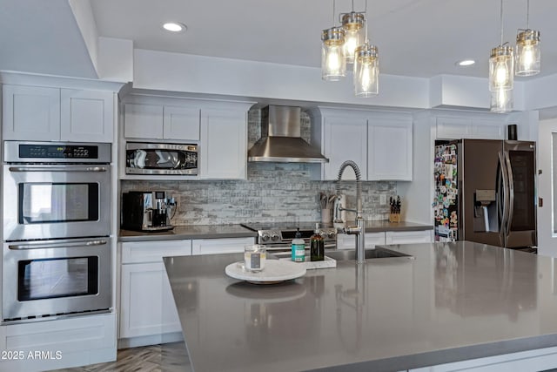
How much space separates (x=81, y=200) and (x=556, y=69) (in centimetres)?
439

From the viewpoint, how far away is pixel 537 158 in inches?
171

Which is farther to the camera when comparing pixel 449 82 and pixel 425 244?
pixel 449 82

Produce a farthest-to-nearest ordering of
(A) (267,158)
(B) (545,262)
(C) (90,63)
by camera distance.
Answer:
(A) (267,158), (C) (90,63), (B) (545,262)

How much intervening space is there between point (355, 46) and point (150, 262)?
7.89ft

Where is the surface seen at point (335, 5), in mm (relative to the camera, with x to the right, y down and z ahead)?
(350, -1107, 2453)

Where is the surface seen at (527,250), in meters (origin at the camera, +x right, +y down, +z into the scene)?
(2.54, 0.66, 4.06)

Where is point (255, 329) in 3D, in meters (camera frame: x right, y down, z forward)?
(-0.07, 0.42, 1.16)

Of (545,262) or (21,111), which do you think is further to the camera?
(21,111)

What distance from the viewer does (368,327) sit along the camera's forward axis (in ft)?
3.89

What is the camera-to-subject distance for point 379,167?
14.2 ft

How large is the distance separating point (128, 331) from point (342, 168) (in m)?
2.24

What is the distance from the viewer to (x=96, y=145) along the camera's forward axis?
9.89 feet

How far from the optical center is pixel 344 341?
1079 mm

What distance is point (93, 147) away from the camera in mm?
3012

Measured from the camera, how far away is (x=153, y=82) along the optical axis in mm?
3279

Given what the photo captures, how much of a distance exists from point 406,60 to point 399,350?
121 inches

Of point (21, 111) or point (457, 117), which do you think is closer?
point (21, 111)

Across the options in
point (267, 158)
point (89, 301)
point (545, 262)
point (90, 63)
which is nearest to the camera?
point (545, 262)

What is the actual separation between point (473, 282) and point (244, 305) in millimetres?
1011

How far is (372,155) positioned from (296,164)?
82 centimetres

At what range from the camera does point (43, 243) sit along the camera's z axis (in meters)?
2.87

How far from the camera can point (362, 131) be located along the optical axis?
4258 mm
